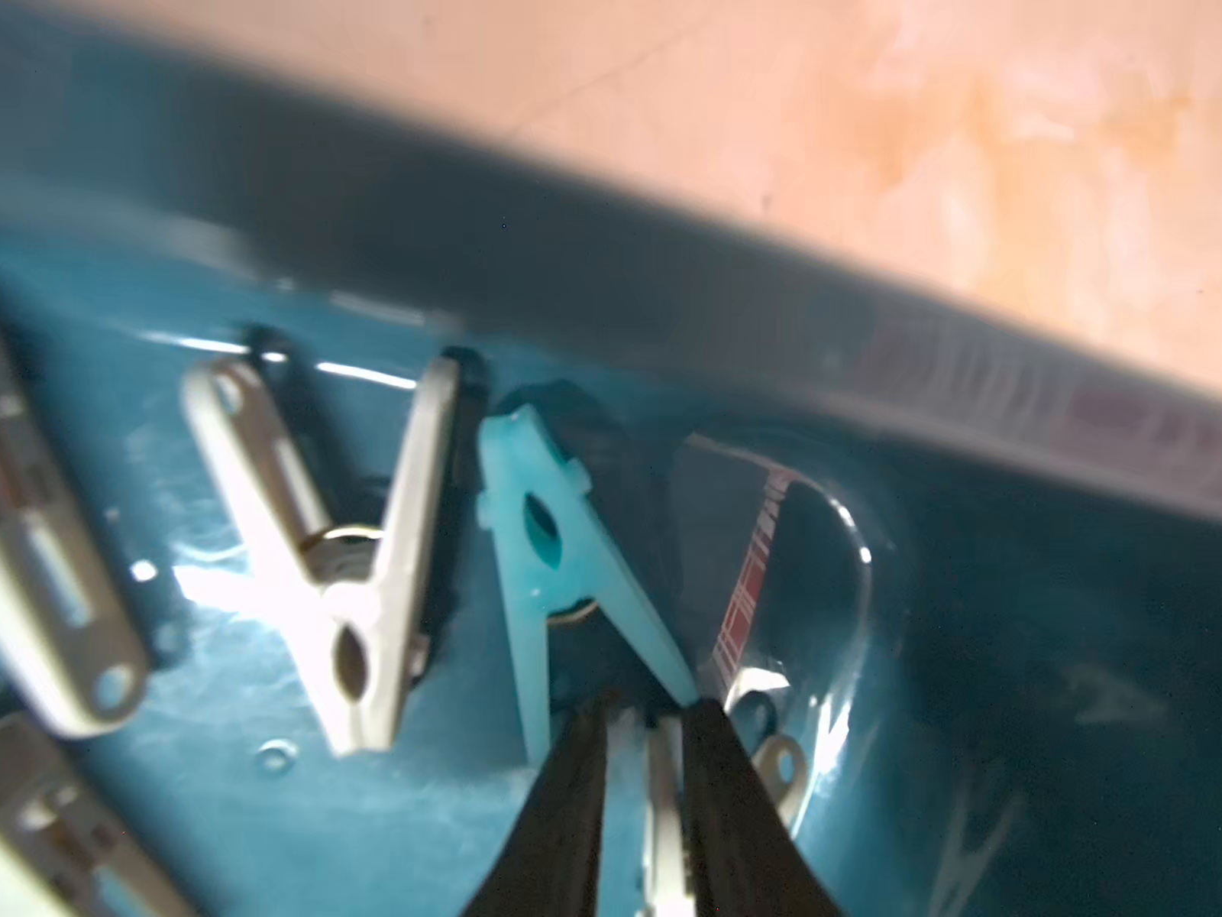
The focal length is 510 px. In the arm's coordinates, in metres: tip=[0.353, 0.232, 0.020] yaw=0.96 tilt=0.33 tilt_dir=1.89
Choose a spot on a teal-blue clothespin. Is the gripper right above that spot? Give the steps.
Teal-blue clothespin: pixel (560, 562)
Where the gripper would land: (637, 745)
Offset right in the picture ≈ -0.014 m
Offset up in the picture ≈ 0.037 m
Picture right, in the arm's axes = (cos(yaw), sin(yaw)) = (cos(0.96), sin(0.96)) = (0.574, 0.819)
Picture up, in the arm's axes = (-sin(yaw), cos(yaw)) = (-0.819, 0.574)
Move = offset right * picture right + offset up * picture up = -0.014 * (0.574, 0.819) + 0.037 * (-0.819, 0.574) = (-0.038, 0.010) m
Goal = tip + move = (0.353, 0.232) + (-0.038, 0.010) = (0.315, 0.242) m
Length of the move = sqrt((-0.038)^2 + 0.010^2) = 0.039 m
Lined up (within 0.02 m)? 0.039 >= 0.02, so no
